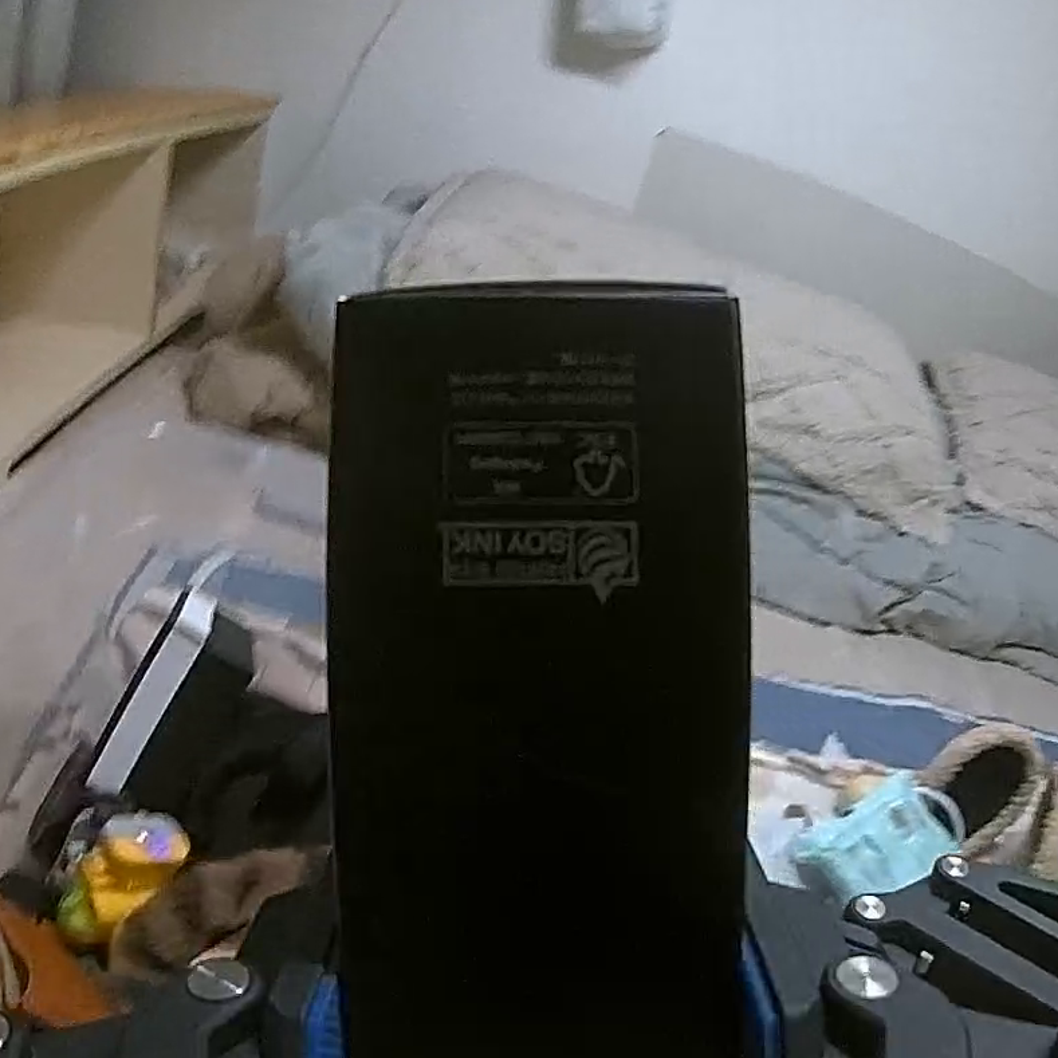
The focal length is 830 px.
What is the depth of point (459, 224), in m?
0.83
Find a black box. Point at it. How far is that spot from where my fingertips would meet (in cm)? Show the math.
Where the fingertips would meet: at (533, 831), depth: about 13.1 cm
Black box: at (538, 514), depth: about 8.3 cm
Forward = object depth - fingertip depth = 8.3 - 13.1 = -4.8 cm
Right of the fingertips: about 0.1 cm
Down from the fingertips: about -4.5 cm
Total distance = sqrt(forward^2 + right^2 + down^2) = sqrt((-4.8)^2 + 0.1^2 + (-4.5)^2) = 6.6 cm
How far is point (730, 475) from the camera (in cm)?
8.4
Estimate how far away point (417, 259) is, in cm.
79.6
